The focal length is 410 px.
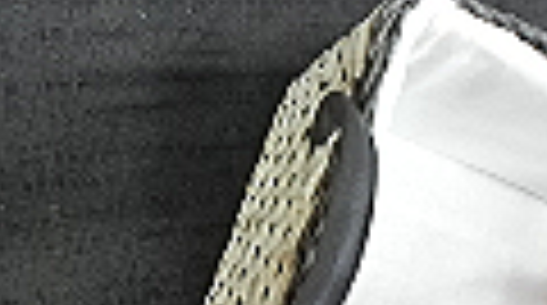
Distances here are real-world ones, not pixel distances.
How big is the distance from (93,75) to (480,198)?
1.167 ft

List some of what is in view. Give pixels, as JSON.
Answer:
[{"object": "basket", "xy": [289, 193]}]

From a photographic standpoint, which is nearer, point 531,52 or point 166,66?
point 531,52

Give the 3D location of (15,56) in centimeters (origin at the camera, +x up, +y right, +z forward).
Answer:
(6.9, -18.7, 31.4)

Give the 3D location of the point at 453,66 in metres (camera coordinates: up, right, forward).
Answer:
(0.048, 0.101, 0.229)

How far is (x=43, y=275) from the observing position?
0.971ft

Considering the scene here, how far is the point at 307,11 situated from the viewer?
0.380m

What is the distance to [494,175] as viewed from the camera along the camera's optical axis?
0.381 m

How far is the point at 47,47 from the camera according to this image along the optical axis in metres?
0.321

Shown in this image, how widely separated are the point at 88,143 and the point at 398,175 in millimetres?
258

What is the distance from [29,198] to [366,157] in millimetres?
264

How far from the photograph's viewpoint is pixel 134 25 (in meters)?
0.339

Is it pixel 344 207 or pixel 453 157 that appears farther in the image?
pixel 453 157

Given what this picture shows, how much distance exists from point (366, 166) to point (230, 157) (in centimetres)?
21.4

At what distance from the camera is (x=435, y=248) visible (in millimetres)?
363

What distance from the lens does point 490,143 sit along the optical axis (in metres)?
0.314

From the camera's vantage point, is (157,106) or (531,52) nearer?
(531,52)

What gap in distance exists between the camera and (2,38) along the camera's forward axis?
0.314m
